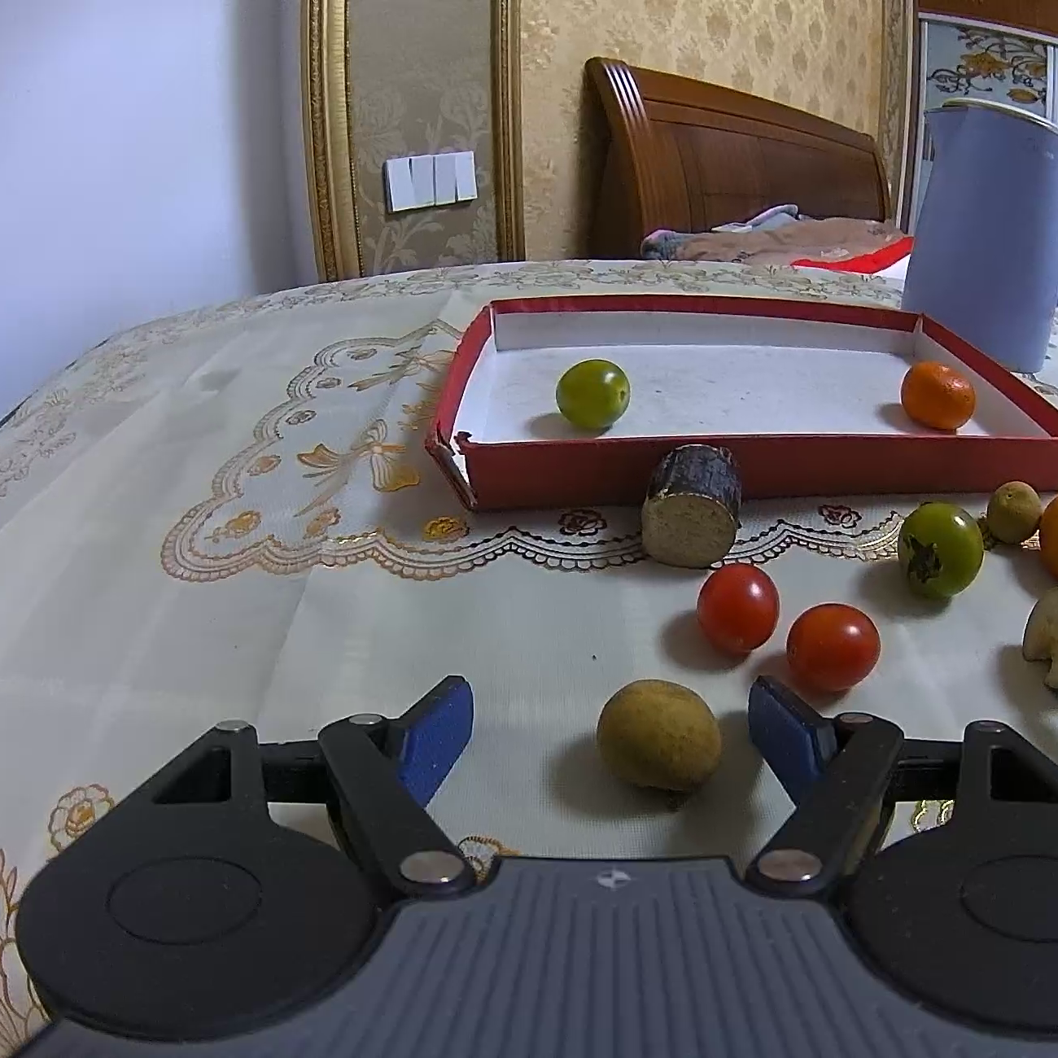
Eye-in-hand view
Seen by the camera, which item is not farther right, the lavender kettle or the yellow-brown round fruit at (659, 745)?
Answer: The yellow-brown round fruit
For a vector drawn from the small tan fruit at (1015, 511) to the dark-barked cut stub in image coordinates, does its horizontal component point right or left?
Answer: Left
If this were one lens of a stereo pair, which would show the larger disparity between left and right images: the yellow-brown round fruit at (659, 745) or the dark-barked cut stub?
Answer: The yellow-brown round fruit
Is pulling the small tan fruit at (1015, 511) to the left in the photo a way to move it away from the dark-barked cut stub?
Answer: No
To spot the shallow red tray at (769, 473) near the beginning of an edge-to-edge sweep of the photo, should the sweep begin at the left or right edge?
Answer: Right
